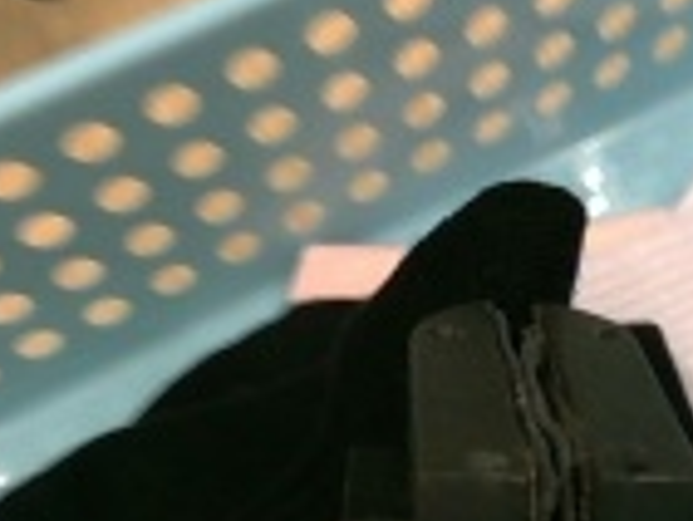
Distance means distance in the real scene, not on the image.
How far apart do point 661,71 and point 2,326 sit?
0.152 m

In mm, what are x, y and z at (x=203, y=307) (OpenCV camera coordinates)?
(-31, 10, 236)

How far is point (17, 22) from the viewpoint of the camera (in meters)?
0.301

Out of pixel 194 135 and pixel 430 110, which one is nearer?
pixel 194 135

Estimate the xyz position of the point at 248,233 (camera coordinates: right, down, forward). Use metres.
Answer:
(-0.020, -0.005, 0.222)

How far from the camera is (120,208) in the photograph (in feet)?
0.658

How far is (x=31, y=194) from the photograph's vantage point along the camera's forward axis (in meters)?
0.188

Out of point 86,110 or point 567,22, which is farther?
point 567,22

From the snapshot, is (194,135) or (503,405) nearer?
(503,405)

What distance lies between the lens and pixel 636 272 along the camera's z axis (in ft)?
0.656

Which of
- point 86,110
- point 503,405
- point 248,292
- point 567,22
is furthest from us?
point 248,292

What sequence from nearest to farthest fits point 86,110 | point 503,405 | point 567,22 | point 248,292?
1. point 503,405
2. point 86,110
3. point 567,22
4. point 248,292

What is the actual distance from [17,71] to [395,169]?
0.121 m

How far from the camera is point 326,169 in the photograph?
0.217 meters

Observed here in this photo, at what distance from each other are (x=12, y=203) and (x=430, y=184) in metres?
0.090

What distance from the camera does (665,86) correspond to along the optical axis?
0.248 m

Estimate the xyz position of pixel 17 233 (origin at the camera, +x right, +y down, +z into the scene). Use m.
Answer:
(-0.058, -0.005, 0.194)

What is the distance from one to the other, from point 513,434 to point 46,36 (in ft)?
0.802

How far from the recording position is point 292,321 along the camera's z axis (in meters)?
0.228

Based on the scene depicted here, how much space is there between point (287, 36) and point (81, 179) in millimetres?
44

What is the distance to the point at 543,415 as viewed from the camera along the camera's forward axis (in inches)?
3.61

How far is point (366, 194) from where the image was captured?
0.230 meters

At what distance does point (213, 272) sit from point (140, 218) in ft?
0.092
